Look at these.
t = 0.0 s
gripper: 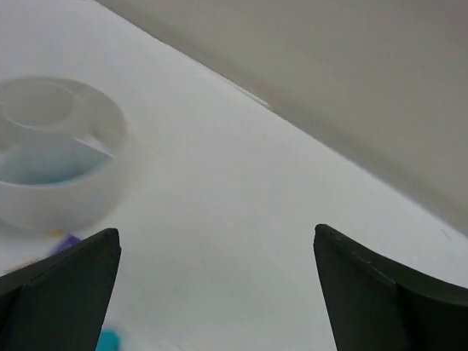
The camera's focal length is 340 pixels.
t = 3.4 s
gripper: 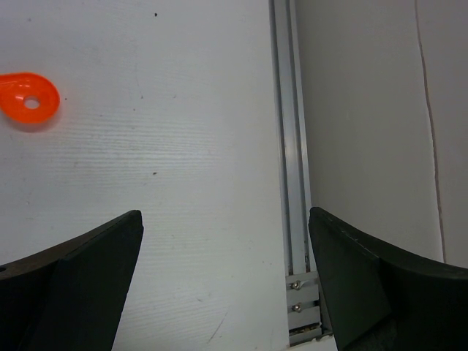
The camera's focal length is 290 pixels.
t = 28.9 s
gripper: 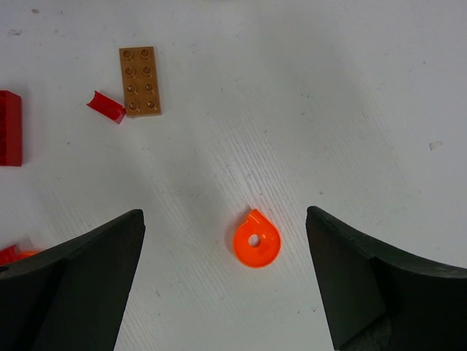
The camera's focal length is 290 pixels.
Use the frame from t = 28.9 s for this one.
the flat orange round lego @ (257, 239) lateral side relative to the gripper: right
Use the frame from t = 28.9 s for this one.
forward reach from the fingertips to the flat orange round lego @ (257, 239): 5.6 cm
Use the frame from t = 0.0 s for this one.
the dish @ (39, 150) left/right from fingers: left 16.4 cm
